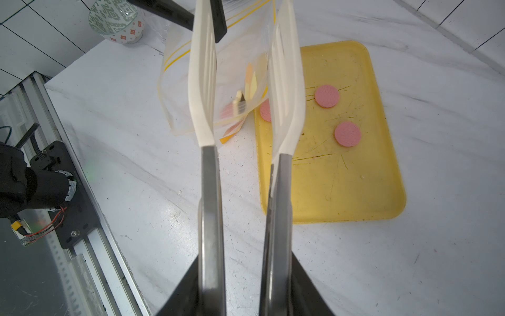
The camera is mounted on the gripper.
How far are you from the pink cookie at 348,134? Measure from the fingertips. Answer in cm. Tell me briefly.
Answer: Around 28.6 cm, I'd say.
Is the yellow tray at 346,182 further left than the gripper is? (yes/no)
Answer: no
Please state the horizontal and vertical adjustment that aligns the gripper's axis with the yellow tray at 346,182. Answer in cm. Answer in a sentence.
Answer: Go 16.2 cm right and 7.4 cm down.
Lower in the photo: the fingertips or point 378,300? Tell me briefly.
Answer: In the photo, point 378,300 appears lower than the fingertips.
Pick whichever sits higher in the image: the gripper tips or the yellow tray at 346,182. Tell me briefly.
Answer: In the image, the yellow tray at 346,182 appears higher than the gripper tips.
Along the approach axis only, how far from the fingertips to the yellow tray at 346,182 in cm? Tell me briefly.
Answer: Still 18.0 cm.
